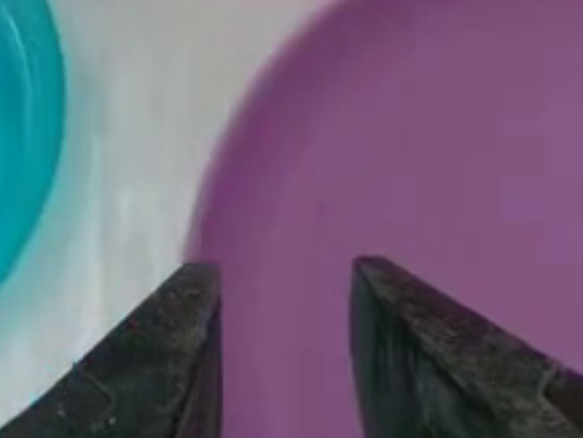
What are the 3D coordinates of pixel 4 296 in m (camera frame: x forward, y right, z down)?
(0.223, -0.075, 0.020)

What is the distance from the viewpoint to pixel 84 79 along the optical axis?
237 millimetres

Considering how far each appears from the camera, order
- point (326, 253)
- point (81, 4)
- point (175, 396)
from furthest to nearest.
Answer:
point (81, 4) > point (326, 253) > point (175, 396)

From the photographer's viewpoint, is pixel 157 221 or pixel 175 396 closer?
pixel 175 396

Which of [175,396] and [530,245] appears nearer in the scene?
[175,396]

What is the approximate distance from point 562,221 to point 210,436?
15.5 centimetres

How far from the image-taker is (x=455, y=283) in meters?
0.219

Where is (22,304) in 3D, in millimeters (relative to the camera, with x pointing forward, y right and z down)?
(222, -70, 22)

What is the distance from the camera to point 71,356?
0.719 ft

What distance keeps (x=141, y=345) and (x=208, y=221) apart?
127 mm

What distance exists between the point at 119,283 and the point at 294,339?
48mm

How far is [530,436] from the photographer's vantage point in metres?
0.065

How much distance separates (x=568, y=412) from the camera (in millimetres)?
68

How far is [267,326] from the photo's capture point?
0.209 metres

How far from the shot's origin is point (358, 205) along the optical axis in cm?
22.2

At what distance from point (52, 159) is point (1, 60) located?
3.5 centimetres

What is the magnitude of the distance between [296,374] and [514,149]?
80 mm

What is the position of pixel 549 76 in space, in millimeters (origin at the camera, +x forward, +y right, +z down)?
(230, 66, -37)

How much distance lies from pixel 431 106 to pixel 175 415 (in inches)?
6.80

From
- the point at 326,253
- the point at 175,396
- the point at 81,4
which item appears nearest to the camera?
the point at 175,396

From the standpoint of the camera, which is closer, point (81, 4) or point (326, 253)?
point (326, 253)

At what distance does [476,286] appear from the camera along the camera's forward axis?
0.219 metres

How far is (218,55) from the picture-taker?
0.239 m
